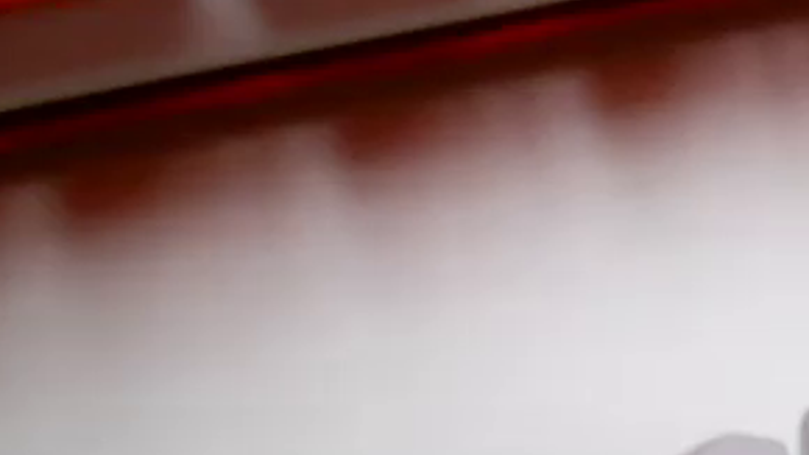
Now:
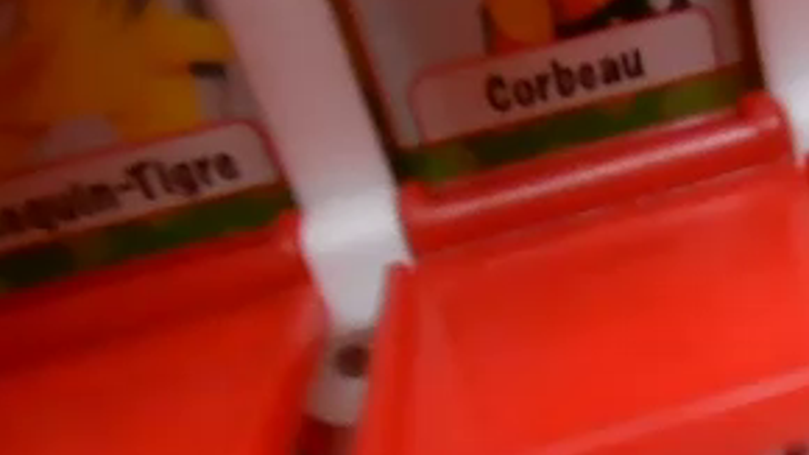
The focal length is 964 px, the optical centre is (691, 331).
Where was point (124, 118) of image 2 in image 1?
out of view
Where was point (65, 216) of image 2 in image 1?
out of view
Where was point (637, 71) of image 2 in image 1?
out of view
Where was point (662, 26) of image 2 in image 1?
out of view
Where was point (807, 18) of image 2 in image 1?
out of view
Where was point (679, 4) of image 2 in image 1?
out of view
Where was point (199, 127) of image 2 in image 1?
out of view
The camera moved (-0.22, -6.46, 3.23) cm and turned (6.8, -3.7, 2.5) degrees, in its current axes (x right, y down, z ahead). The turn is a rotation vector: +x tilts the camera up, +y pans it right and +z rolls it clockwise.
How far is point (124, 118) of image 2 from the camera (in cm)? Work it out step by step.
Match in image 1: out of view, so can't triangulate
Depth by eye ≈ 6.2 cm
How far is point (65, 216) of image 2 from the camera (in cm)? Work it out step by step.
Match in image 1: out of view, so can't triangulate
Depth by eye ≈ 6.4 cm
